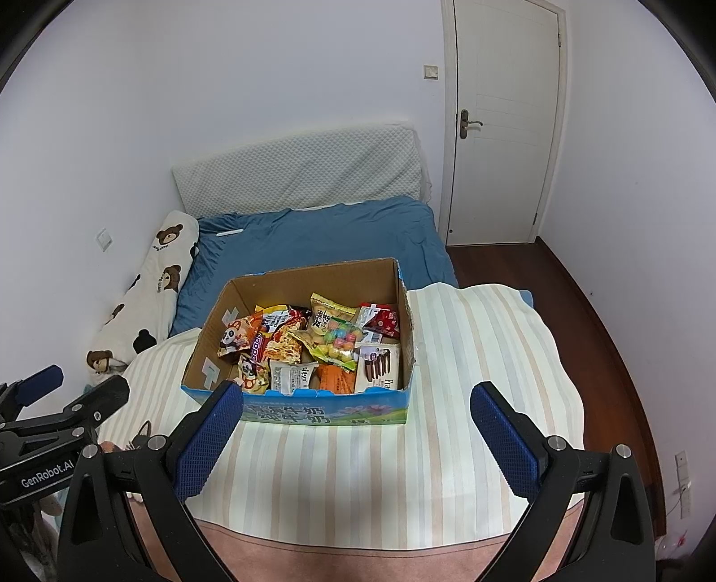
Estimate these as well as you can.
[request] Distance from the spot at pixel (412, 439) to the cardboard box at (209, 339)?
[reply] Measured in 3D, the distance from the cardboard box at (209, 339) to the spot at pixel (412, 439) is 37.3 cm.
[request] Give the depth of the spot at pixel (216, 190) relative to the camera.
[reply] The spot at pixel (216, 190) sits 150.0 cm from the camera.
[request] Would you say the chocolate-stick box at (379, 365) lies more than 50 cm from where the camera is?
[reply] No
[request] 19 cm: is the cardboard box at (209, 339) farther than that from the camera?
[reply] Yes
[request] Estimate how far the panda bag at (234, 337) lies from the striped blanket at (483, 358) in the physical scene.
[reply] Measured in 3D, the distance from the striped blanket at (483, 358) to the panda bag at (234, 337) is 41.2 cm.
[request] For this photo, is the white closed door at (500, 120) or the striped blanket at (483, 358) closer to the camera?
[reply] Of the white closed door at (500, 120) and the striped blanket at (483, 358), the shallower in depth is the striped blanket.
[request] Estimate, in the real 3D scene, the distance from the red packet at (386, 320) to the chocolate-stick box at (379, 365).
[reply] The red packet at (386, 320) and the chocolate-stick box at (379, 365) sit about 8.3 cm from each other.
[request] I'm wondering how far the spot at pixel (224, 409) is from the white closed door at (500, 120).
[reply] A straight line from the white closed door at (500, 120) to the spot at pixel (224, 409) would be 195.1 cm long.
